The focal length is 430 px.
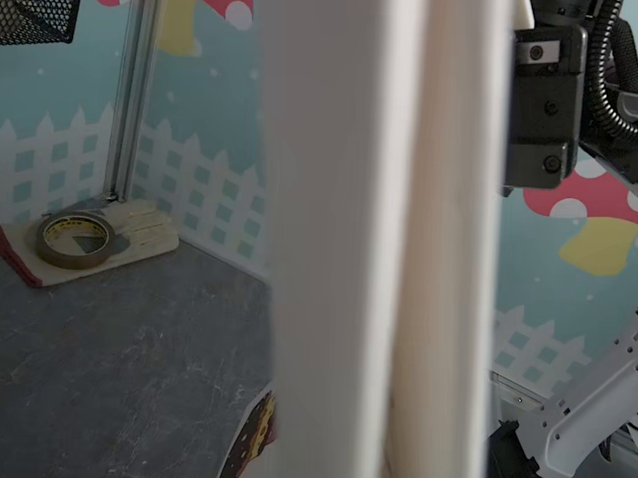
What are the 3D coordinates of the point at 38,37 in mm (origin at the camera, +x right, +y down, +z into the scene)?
(-245, -169, 418)

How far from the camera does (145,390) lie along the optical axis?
562 millimetres

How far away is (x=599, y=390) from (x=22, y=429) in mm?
582

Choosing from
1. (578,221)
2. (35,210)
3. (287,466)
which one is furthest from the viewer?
(35,210)

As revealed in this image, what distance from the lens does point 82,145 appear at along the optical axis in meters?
0.780

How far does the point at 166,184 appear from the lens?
875 mm

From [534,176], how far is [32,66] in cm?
68.2

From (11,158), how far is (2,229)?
0.094m

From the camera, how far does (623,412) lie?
39.8cm

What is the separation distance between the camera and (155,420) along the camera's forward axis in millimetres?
535

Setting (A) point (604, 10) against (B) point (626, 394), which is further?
(B) point (626, 394)

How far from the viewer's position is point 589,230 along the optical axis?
65.1cm

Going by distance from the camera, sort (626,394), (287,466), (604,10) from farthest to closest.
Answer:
1. (626,394)
2. (604,10)
3. (287,466)

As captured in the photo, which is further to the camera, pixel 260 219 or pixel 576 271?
pixel 260 219

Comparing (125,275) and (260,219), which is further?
(260,219)

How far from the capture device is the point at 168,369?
0.595m

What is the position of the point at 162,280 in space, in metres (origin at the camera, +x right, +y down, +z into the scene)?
(-0.239, 0.059, 0.723)

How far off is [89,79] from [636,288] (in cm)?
94.0

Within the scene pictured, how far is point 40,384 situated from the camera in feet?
1.737

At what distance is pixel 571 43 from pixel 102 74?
2.452 ft

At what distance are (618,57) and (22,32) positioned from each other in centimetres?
46.7

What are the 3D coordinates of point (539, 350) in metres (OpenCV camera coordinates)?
(0.408, 0.191, 0.756)

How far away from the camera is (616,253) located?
0.651m
